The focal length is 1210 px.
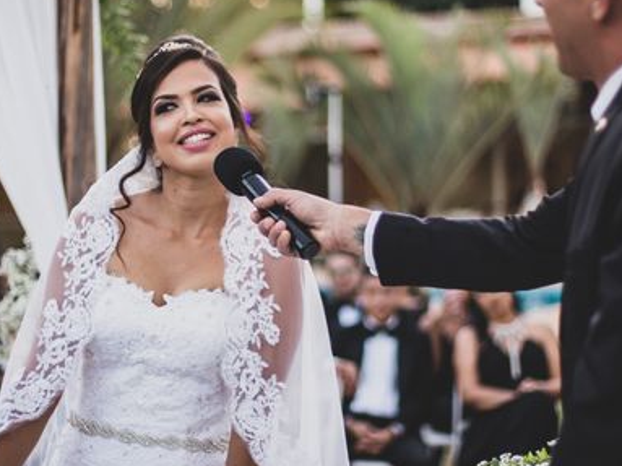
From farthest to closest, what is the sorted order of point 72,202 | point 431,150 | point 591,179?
1. point 431,150
2. point 72,202
3. point 591,179

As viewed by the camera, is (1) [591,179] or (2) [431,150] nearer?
(1) [591,179]

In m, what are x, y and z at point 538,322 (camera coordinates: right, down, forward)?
(1.47, 0.58, 7.93)

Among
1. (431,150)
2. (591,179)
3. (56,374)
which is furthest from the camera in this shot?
(431,150)

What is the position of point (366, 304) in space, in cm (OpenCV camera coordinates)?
(37, 49, 827)

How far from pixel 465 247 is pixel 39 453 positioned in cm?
170

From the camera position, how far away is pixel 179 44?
12.3 feet

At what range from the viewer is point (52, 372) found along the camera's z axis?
3.51 m

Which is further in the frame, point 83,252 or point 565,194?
point 83,252

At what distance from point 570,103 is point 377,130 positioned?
19.9 feet

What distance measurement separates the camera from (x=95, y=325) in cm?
351

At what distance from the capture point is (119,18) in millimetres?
5102

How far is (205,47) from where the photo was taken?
380cm

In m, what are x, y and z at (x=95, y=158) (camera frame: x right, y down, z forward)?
(-0.81, -0.28, 4.51)

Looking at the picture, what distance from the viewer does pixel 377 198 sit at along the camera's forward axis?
2672 centimetres

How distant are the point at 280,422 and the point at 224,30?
9231mm

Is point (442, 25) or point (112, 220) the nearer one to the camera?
point (112, 220)

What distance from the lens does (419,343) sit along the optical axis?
816 centimetres

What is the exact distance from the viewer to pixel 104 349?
139 inches

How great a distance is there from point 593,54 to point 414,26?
49.5 ft

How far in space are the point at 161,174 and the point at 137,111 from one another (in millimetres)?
214

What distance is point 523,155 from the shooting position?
82.8ft

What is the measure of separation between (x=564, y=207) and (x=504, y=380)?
16.8 ft
